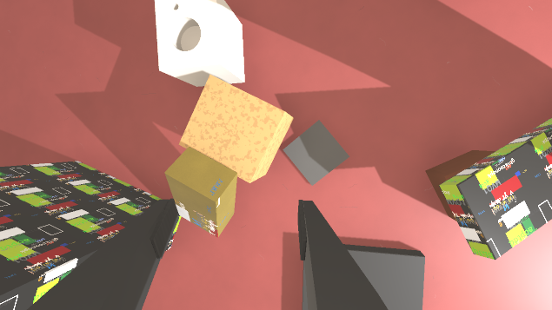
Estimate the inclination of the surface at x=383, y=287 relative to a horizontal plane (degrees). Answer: 0
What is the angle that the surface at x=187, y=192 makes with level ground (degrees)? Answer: 48
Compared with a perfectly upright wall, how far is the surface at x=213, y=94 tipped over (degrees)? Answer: 90
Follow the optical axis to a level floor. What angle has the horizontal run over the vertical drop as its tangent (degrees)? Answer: 11
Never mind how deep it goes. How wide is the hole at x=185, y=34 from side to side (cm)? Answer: 2.9
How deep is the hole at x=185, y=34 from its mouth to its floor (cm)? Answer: 1.7
